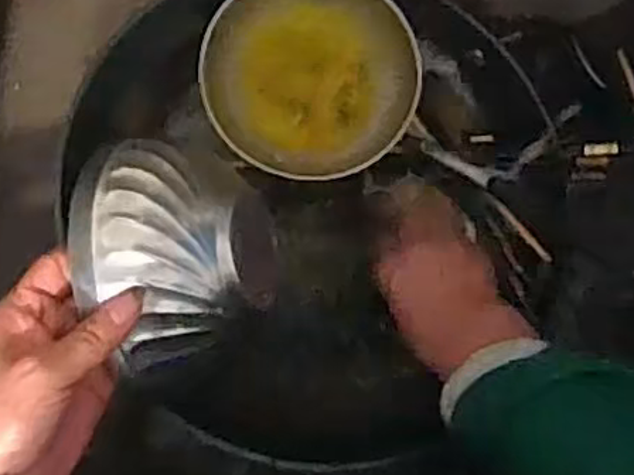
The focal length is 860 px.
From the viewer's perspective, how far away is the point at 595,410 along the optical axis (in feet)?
1.376

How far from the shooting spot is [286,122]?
2.098 ft

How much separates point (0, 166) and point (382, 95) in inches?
12.27

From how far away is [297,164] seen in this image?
2.063 feet

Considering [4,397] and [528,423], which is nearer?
[4,397]

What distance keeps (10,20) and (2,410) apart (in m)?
0.391

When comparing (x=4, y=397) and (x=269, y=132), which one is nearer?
(x=4, y=397)

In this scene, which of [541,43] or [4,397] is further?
[541,43]

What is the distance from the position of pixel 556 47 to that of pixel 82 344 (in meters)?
0.424

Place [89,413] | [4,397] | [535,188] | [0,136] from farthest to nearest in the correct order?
[0,136]
[535,188]
[89,413]
[4,397]

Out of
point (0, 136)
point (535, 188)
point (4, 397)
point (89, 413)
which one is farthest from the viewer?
point (0, 136)

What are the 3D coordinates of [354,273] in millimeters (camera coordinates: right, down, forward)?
(28, 27, 650)

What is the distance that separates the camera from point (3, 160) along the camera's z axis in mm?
683

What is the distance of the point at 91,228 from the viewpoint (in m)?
0.432

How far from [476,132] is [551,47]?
0.085 meters

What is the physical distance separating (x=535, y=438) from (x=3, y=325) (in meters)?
0.267

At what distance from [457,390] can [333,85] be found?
247 millimetres

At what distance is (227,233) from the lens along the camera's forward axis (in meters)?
0.455

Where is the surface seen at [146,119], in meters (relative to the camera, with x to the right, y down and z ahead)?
(-0.125, -0.087, 0.625)

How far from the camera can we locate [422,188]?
2.042 feet

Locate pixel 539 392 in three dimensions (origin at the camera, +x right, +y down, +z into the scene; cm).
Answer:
(11.2, 7.8, 44.4)

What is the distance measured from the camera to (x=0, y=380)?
399mm

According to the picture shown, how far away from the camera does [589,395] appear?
425 millimetres
